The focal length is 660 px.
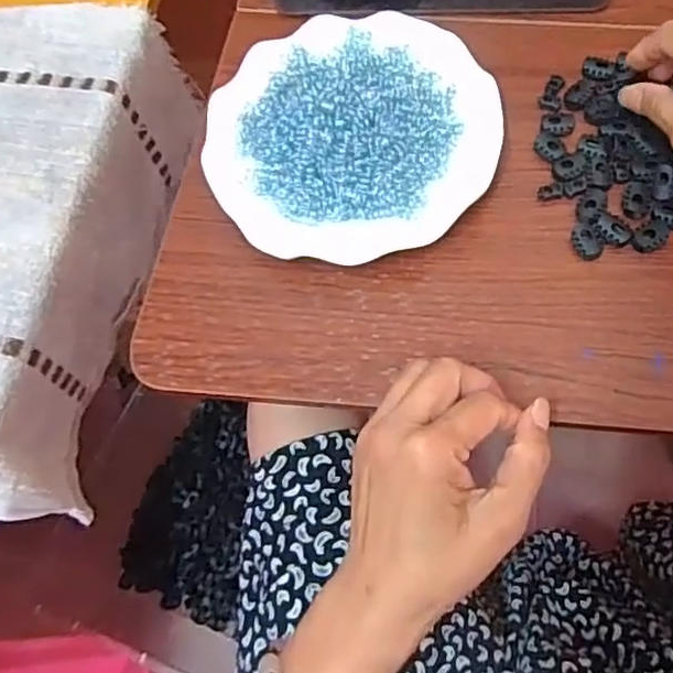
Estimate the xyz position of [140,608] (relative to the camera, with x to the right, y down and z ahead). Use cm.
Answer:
(-21.1, 30.3, 88.1)

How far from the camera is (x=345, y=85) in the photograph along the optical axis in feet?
1.337

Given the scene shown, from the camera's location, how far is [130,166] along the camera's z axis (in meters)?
0.549

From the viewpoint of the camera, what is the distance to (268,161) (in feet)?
1.359

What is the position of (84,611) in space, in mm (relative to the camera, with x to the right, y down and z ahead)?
(-253, 281, 821)

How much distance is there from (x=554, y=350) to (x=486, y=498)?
0.355 ft

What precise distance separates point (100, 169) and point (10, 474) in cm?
21.1

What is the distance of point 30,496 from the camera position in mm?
477

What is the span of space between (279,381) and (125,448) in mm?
478

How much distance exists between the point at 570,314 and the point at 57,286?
0.341m

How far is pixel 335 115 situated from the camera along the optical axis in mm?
401

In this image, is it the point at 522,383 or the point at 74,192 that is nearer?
the point at 522,383

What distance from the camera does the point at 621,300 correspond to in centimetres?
36.6

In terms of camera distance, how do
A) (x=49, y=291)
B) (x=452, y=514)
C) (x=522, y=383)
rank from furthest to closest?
1. (x=49, y=291)
2. (x=522, y=383)
3. (x=452, y=514)

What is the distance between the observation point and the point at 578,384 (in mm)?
361

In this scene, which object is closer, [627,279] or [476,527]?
[476,527]

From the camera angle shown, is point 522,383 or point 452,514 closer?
point 452,514

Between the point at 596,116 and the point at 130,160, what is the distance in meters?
0.362

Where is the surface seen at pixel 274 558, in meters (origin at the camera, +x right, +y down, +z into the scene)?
(-0.032, 0.139, 0.474)

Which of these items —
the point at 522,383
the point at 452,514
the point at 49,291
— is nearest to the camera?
the point at 452,514

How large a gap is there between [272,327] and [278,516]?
0.463 ft

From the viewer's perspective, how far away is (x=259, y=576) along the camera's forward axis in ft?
1.614

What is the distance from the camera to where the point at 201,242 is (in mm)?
430
